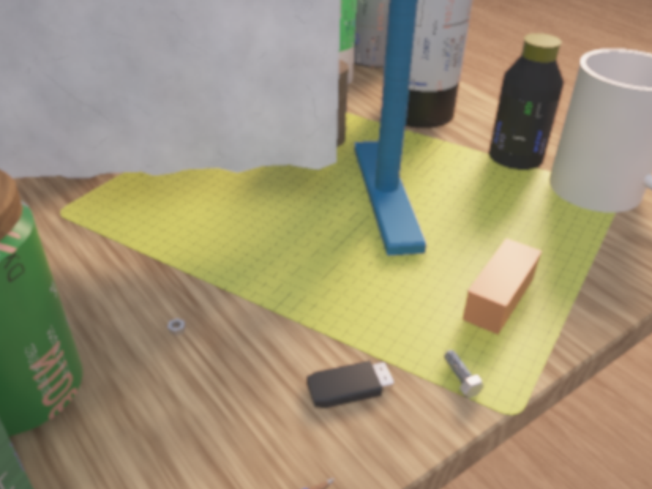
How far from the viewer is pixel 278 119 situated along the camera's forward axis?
18.60 inches

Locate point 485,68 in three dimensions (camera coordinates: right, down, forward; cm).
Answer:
(64.4, -70.8, 261.7)

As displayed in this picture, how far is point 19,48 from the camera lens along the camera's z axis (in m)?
0.424

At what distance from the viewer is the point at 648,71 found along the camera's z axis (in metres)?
0.530

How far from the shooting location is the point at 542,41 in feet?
1.761

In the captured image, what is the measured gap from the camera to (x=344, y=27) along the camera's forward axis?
0.688 meters

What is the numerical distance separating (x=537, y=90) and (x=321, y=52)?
20.4 centimetres

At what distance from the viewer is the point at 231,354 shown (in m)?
0.400

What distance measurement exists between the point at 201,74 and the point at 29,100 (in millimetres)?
115

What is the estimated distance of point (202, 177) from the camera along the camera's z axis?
1.852 feet

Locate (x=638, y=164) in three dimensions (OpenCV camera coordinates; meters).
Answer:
(0.248, -0.063, 0.507)

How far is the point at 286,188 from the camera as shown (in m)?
0.553

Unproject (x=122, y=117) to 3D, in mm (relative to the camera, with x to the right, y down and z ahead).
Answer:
(-141, -88, 457)

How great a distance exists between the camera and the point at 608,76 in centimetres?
54.3
